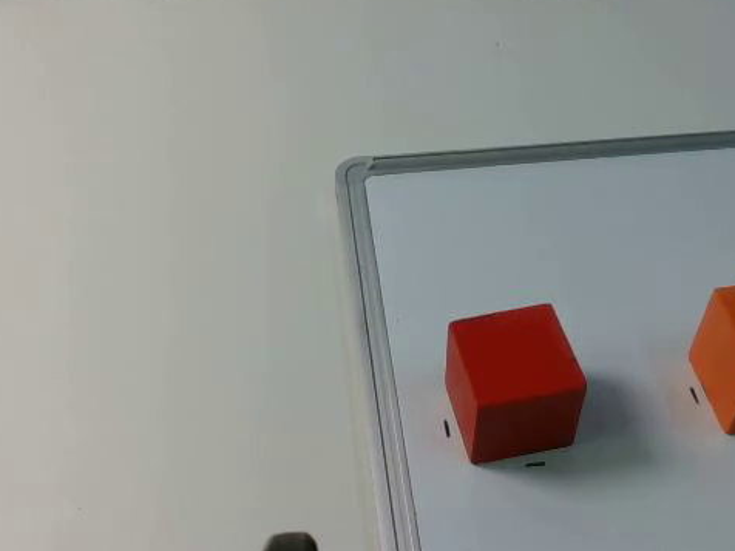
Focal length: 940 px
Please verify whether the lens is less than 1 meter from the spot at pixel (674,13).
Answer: Yes.
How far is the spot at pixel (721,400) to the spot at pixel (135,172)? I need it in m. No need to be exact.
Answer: Roughly 0.36 meters.
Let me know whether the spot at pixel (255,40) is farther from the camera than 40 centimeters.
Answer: Yes.
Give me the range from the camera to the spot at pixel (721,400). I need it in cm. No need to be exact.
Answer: Around 44 centimeters.
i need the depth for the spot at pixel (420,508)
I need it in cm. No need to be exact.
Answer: 42 centimeters or so.
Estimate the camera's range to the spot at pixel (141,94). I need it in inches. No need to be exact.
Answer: I'd estimate 26 inches.
